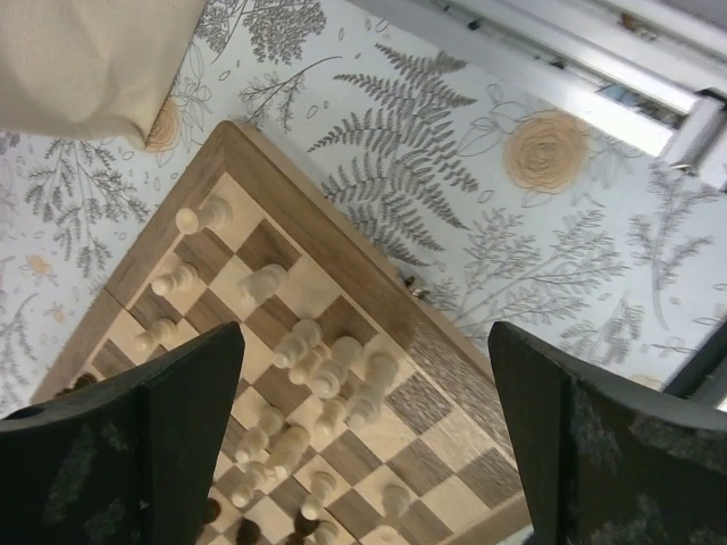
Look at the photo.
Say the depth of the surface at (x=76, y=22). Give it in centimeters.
Maybe 21.4 centimeters.
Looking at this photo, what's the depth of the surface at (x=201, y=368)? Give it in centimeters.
It's about 11.5 centimeters away.
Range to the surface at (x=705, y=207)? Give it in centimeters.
21.7 centimeters from the camera.
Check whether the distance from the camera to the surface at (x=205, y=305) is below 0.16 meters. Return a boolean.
false
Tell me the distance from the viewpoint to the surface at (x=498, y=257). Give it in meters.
0.249 meters, roughly.
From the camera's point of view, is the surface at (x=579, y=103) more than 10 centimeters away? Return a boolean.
true
